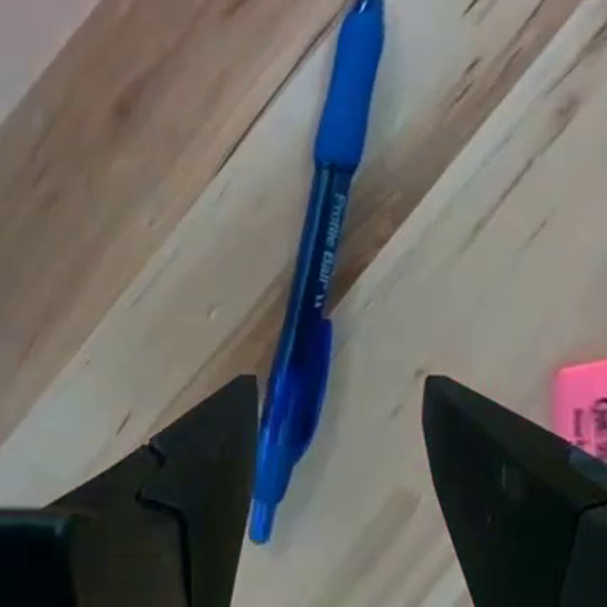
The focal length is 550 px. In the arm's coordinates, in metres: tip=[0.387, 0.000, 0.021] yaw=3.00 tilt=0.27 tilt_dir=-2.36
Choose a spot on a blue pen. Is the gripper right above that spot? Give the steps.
Blue pen: pixel (302, 356)
Where the gripper would land: (320, 367)
Offset right in the picture: about -0.005 m
Offset up in the picture: about 0.003 m
Picture right, in the arm's axes = (cos(yaw), sin(yaw)) = (cos(3.00), sin(3.00)) = (-0.990, 0.141)
Picture up, in the arm's axes = (-sin(yaw), cos(yaw)) = (-0.141, -0.990)
Move = offset right * picture right + offset up * picture up = -0.005 * (-0.990, 0.141) + 0.003 * (-0.141, -0.990) = (0.005, -0.004) m
Goal = tip + move = (0.387, 0.000) + (0.005, -0.004) = (0.392, -0.004) m
Distance to move = sqrt(0.005^2 + (-0.004)^2) = 0.006 m
Lined up (within 0.02 m)? 0.006 < 0.02, so yes
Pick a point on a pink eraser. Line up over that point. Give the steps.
Pink eraser: pixel (590, 390)
Where the gripper would land: (320, 367)
Offset right in the picture: about 0.079 m
Offset up in the picture: about -0.011 m
Picture right, in the arm's axes = (cos(yaw), sin(yaw)) = (cos(3.00), sin(3.00)) = (-0.990, 0.141)
Picture up, in the arm's axes = (-sin(yaw), cos(yaw)) = (-0.141, -0.990)
Move = offset right * picture right + offset up * picture up = 0.079 * (-0.990, 0.141) + (-0.011) * (-0.141, -0.990) = (-0.077, 0.022) m
Goal = tip + move = (0.387, 0.000) + (-0.077, 0.022) = (0.310, 0.022) m
Distance to move = sqrt((-0.077)^2 + 0.022^2) = 0.080 m
Lined up to begin with (within 0.02 m)? 0.080 >= 0.02, so no
